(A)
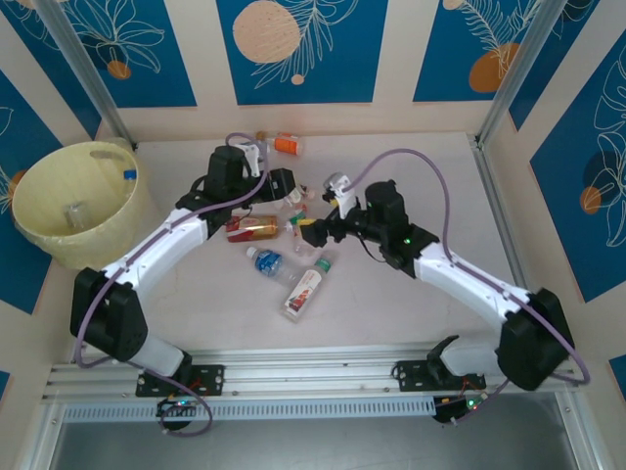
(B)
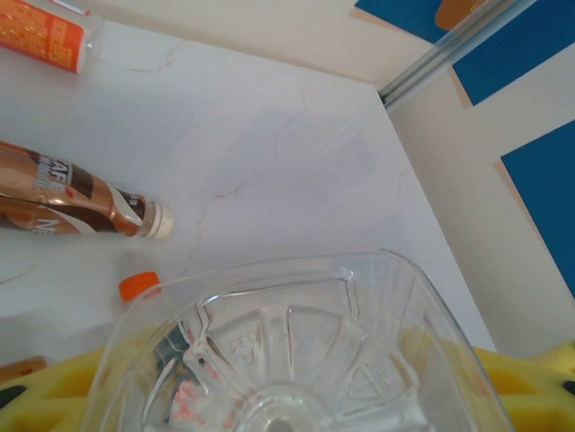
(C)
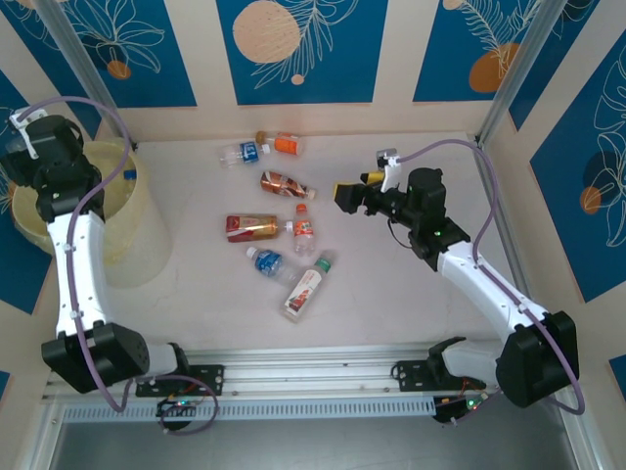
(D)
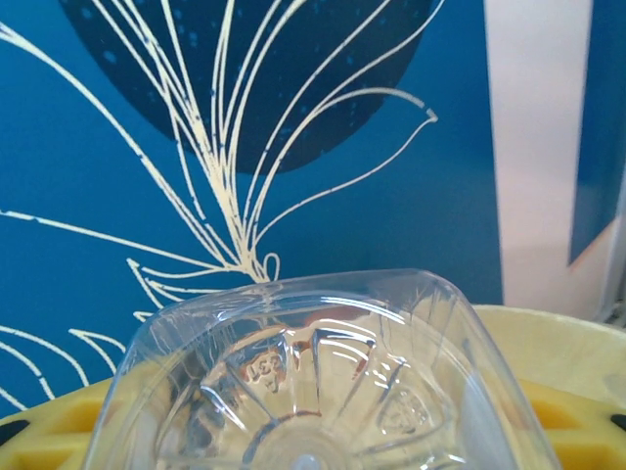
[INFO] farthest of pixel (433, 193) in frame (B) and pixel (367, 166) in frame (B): Pixel (433, 193) in frame (B).
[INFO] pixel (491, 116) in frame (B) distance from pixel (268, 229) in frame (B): 0.507 metres.
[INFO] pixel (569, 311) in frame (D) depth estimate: 0.459 metres.
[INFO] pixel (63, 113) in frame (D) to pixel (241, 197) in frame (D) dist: 0.069 metres.
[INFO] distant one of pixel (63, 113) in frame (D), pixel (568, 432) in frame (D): Pixel (63, 113) in frame (D).
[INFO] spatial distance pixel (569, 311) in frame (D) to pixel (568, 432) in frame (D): 0.487 metres.
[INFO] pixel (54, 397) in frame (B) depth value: 0.061 metres.
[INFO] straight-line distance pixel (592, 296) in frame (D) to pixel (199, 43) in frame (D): 0.555 metres.
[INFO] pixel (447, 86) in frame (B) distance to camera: 0.706 metres.
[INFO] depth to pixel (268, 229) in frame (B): 0.417 metres.
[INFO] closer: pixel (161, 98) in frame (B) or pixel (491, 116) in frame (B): Pixel (161, 98) in frame (B).
